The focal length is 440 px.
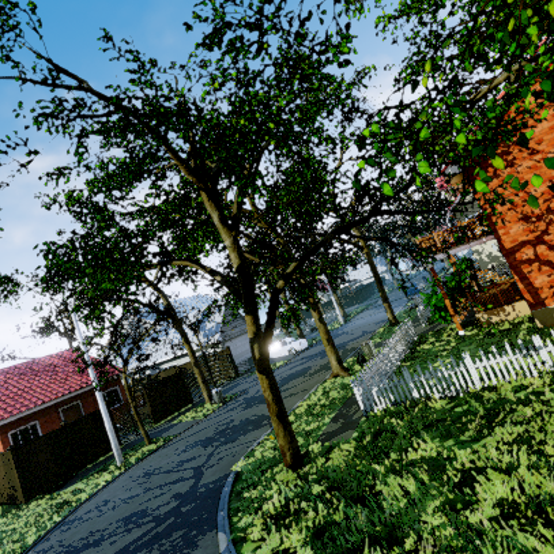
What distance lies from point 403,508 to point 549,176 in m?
13.4

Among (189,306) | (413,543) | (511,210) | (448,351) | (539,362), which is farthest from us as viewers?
(189,306)

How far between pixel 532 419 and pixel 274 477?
21.1 ft

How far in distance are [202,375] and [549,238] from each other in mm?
20029

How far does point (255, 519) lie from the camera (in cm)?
1032

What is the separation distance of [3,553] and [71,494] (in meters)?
4.18

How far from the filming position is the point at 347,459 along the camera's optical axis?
11.5 m

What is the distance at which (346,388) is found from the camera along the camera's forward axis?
1953 centimetres

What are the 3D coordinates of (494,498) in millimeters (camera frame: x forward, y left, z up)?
(7891, -3444, -3596)

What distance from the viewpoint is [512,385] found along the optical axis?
12828mm

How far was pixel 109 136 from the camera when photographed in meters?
12.9

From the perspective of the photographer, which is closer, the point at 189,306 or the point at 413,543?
the point at 413,543

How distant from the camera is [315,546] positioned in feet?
27.0

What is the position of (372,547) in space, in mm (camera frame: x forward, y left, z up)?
(7413, -1420, -4279)

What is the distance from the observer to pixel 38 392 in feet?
88.6

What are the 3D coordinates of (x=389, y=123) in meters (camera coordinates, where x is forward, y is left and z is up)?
(4.79, -1.15, 1.65)

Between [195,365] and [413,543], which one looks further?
[195,365]

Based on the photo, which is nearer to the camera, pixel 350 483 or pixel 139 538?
pixel 350 483

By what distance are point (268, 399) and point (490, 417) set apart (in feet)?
17.4

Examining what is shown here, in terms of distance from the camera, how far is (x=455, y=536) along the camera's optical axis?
698cm

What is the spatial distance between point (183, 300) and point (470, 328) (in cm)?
4081

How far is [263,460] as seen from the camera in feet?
45.7

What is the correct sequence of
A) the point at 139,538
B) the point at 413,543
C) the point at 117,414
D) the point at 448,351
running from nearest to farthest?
the point at 413,543 → the point at 139,538 → the point at 448,351 → the point at 117,414
